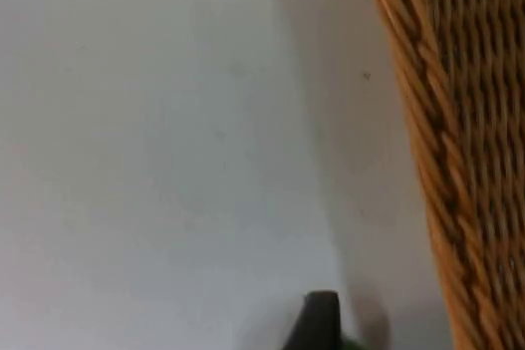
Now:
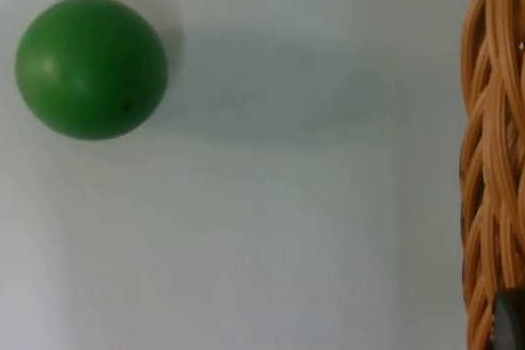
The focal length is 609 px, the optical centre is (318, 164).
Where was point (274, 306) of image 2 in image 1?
out of view
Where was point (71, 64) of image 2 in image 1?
out of view
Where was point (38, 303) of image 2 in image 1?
out of view
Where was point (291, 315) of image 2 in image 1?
out of view
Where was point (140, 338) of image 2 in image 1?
out of view
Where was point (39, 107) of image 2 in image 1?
out of view
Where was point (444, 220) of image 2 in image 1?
out of view
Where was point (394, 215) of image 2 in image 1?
out of view
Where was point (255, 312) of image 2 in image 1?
out of view
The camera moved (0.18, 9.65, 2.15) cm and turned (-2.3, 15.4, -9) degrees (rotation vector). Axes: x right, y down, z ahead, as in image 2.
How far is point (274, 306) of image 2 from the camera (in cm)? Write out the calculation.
Same point in image 1: out of view, so can't triangulate
Estimated depth ≈ 25.4 cm
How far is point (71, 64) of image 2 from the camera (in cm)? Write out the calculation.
Same point in image 1: out of view, so can't triangulate
Estimated depth ≈ 18.1 cm
